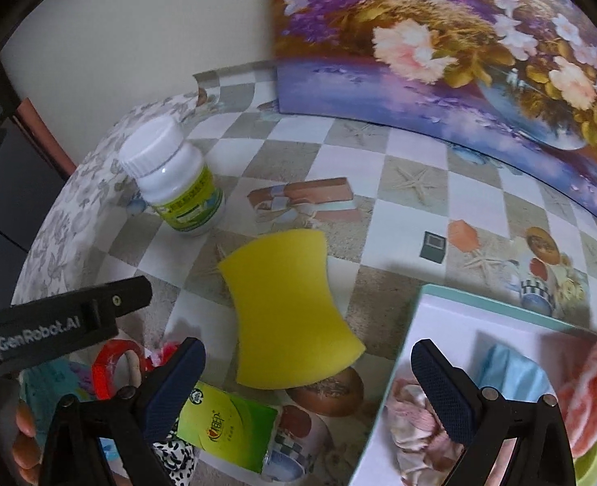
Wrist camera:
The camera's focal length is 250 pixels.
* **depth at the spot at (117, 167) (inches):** 13
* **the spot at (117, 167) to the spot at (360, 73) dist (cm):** 38
